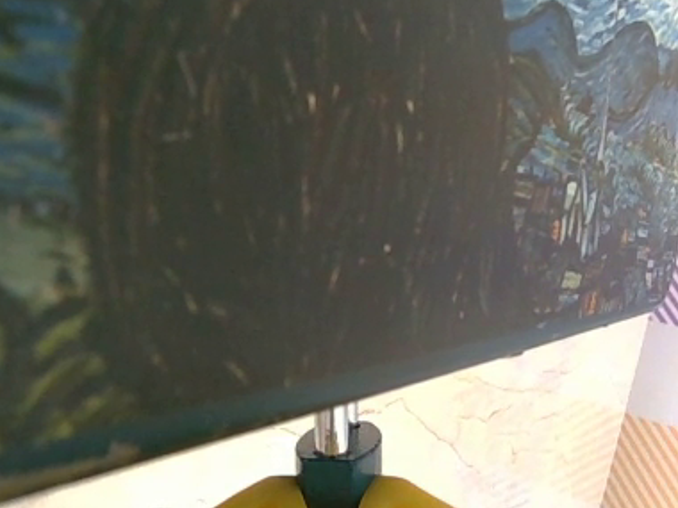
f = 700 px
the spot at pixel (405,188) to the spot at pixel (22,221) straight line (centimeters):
3.8
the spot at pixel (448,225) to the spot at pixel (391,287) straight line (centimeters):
1.1
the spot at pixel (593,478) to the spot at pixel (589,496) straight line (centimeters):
1.6
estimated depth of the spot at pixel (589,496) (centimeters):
52.6
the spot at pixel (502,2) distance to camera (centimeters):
7.7
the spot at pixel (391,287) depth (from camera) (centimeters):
7.1
